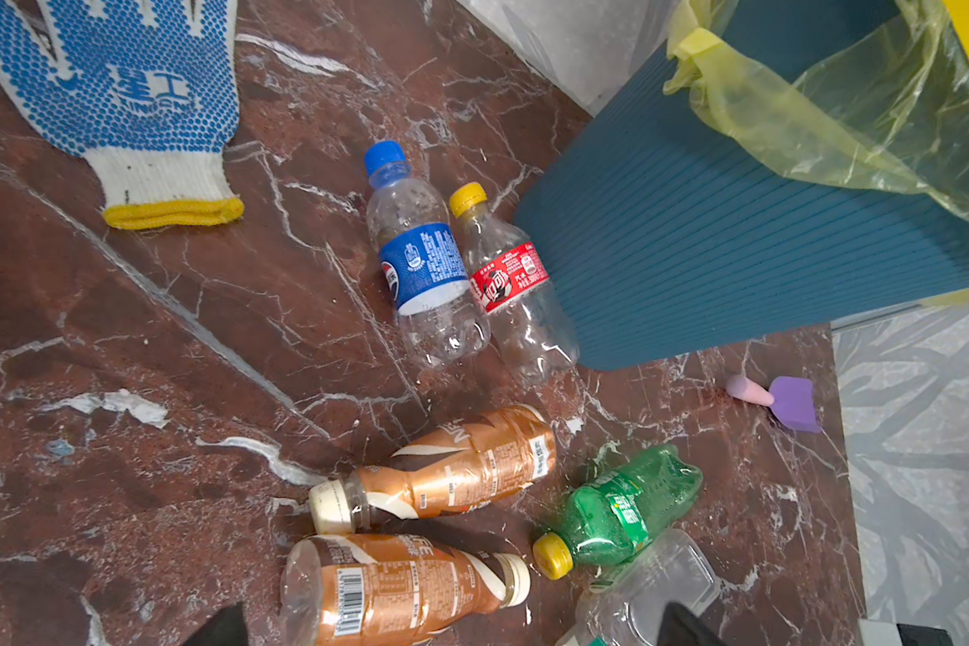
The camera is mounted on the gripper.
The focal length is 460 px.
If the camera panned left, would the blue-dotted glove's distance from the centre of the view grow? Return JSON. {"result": "no"}
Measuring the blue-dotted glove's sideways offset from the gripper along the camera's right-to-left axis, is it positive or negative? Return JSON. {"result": "positive"}
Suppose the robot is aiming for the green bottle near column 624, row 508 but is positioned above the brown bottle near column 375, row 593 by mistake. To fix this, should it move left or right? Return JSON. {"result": "right"}
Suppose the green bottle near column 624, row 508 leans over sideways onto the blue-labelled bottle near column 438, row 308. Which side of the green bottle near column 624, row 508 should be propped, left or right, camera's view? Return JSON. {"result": "left"}
